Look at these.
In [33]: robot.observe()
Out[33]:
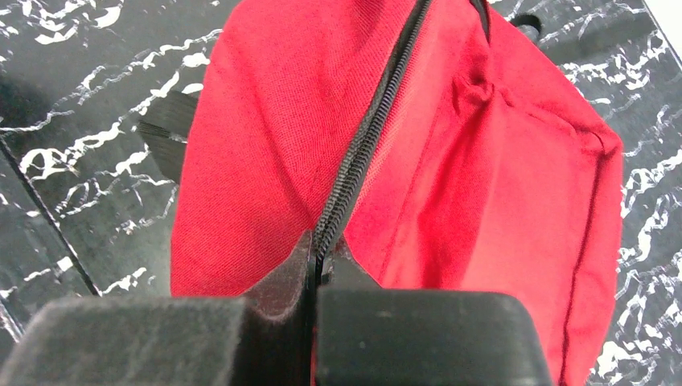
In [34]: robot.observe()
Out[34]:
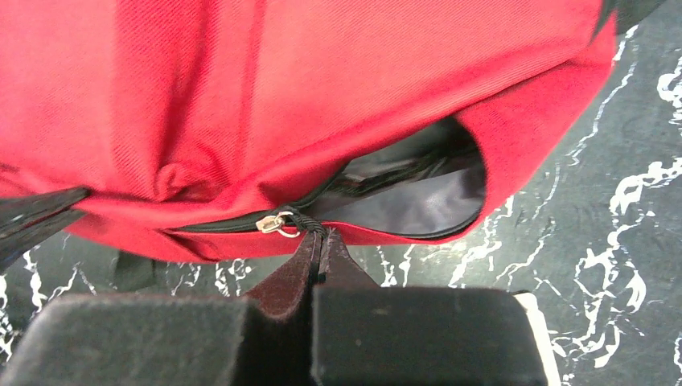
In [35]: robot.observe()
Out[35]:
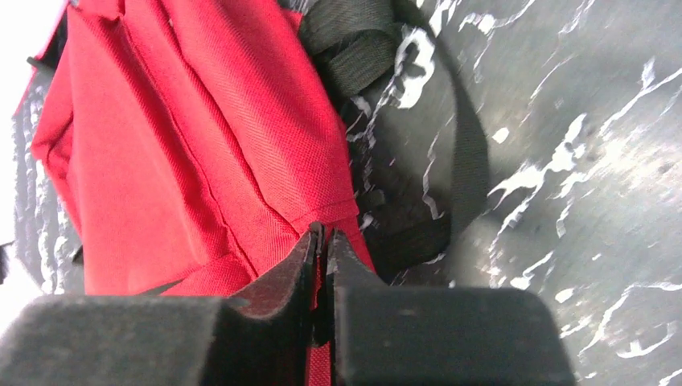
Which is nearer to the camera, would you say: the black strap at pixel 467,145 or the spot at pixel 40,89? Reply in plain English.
Of the two, the black strap at pixel 467,145 and the spot at pixel 40,89, the one nearest the camera is the black strap at pixel 467,145.

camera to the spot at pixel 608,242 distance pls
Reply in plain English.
The spot at pixel 608,242 sits 6.6 inches from the camera.

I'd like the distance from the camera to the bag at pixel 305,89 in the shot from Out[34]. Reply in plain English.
The bag at pixel 305,89 in the shot from Out[34] is at a depth of 6.6 inches.

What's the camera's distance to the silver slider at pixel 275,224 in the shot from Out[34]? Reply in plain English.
In camera coordinates, the silver slider at pixel 275,224 in the shot from Out[34] has a depth of 6.4 inches.

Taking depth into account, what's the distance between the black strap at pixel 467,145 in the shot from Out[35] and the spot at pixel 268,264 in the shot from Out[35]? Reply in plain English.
The actual distance between the black strap at pixel 467,145 in the shot from Out[35] and the spot at pixel 268,264 in the shot from Out[35] is close to 4.9 inches.

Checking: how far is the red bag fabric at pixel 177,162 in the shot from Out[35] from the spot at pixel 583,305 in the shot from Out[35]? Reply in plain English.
The distance of the red bag fabric at pixel 177,162 in the shot from Out[35] from the spot at pixel 583,305 in the shot from Out[35] is about 9.0 inches.

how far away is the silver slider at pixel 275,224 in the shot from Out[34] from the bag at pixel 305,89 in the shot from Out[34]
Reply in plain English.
Measured point to point, the bag at pixel 305,89 in the shot from Out[34] and the silver slider at pixel 275,224 in the shot from Out[34] are 2.6 inches apart.

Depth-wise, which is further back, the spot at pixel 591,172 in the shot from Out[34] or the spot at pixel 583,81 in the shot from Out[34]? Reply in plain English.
Of the spot at pixel 591,172 in the shot from Out[34] and the spot at pixel 583,81 in the shot from Out[34], the more remote from the camera is the spot at pixel 591,172 in the shot from Out[34].

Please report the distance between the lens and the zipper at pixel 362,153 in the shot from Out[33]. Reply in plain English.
From the lens, the zipper at pixel 362,153 in the shot from Out[33] is about 5.8 inches away.

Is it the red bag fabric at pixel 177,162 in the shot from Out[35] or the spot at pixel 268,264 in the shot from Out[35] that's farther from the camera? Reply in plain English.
Of the red bag fabric at pixel 177,162 in the shot from Out[35] and the spot at pixel 268,264 in the shot from Out[35], the one sitting further away is the red bag fabric at pixel 177,162 in the shot from Out[35].

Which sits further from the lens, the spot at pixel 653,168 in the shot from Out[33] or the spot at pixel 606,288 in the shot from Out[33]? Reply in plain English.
Of the spot at pixel 606,288 in the shot from Out[33] and the spot at pixel 653,168 in the shot from Out[33], the more distant from the viewpoint is the spot at pixel 653,168 in the shot from Out[33].

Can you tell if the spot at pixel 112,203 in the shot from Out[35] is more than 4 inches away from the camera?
Yes.

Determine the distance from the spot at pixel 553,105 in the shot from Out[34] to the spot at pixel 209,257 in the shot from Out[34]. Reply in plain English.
The distance from the spot at pixel 553,105 in the shot from Out[34] to the spot at pixel 209,257 in the shot from Out[34] is 7.9 inches.

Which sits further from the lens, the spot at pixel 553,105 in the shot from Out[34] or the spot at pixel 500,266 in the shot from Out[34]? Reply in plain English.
In terms of distance to the camera, between the spot at pixel 500,266 in the shot from Out[34] and the spot at pixel 553,105 in the shot from Out[34] the larger belongs to the spot at pixel 500,266 in the shot from Out[34].

